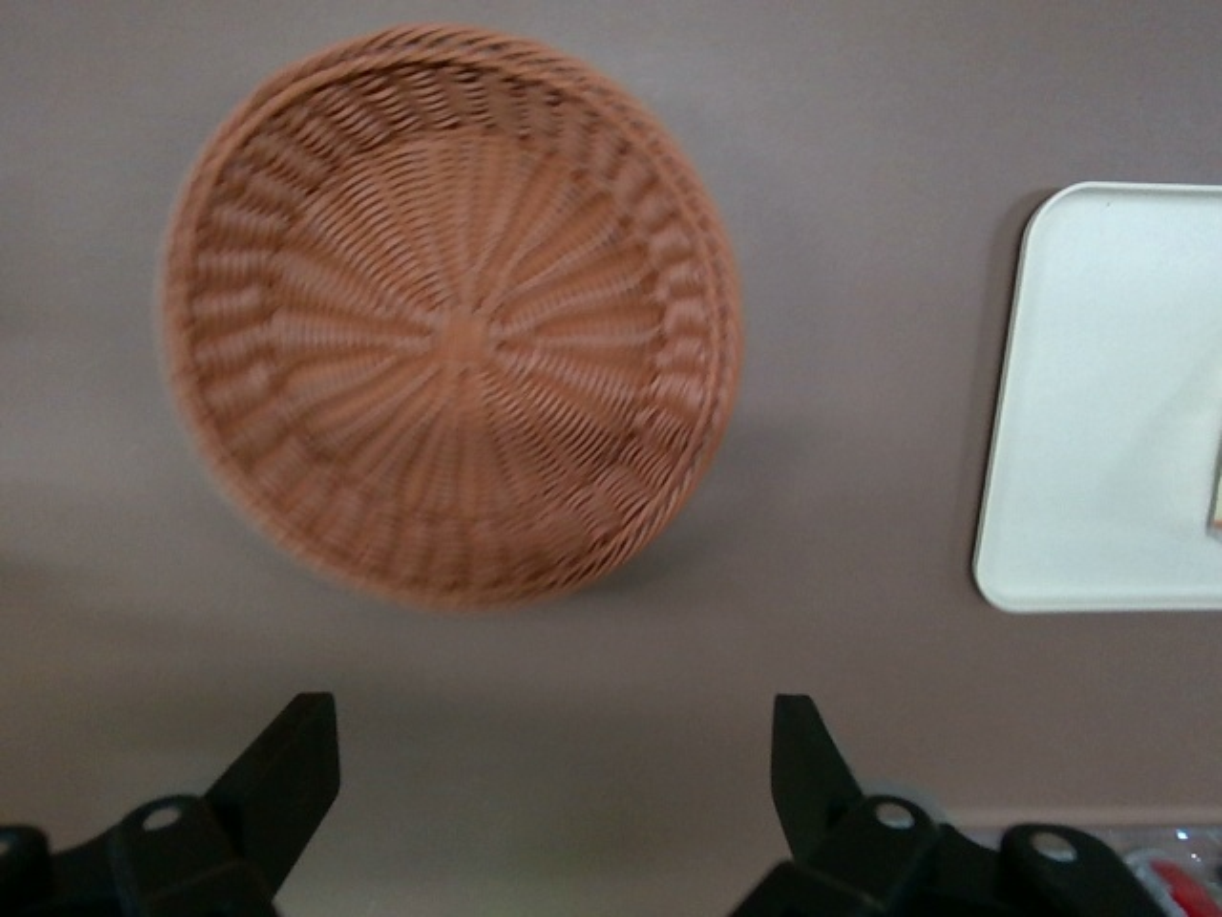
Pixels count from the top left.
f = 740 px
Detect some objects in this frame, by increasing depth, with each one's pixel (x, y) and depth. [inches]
round wicker basket: [449, 314]; 16.2 in
white rectangular tray: [1100, 484]; 18.7 in

